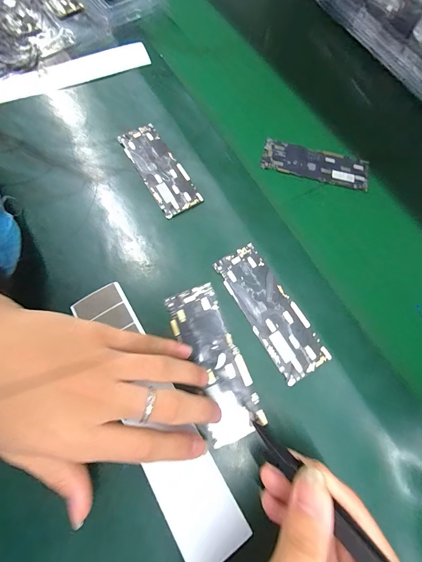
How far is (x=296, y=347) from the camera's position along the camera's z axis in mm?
237

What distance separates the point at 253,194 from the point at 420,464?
0.269 m

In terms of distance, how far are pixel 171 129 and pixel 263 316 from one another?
24.6 cm

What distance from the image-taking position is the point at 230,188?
29.3cm

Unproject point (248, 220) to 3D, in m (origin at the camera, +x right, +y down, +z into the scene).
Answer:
(0.040, -0.065, 0.280)

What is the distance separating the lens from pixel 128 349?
19.6 cm

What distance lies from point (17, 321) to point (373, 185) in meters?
0.360

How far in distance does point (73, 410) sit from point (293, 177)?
0.974ft

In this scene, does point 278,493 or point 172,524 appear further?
point 172,524

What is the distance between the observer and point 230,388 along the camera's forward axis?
0.751 ft

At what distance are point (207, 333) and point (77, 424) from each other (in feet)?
0.371

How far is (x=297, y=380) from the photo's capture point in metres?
0.229

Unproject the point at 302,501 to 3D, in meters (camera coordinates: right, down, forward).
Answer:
(0.048, 0.113, 0.148)

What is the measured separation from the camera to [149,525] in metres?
0.204

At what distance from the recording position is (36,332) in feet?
0.574

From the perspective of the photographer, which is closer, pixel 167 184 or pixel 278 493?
pixel 278 493

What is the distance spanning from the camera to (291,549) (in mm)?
142

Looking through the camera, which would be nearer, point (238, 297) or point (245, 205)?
point (238, 297)

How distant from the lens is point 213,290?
255 millimetres

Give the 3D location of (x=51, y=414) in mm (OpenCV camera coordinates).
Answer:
(-90, 75, 162)

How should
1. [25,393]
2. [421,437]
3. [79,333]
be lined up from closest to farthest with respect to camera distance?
1. [25,393]
2. [79,333]
3. [421,437]

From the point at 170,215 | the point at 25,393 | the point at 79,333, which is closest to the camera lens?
the point at 25,393

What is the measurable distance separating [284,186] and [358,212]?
0.285 feet
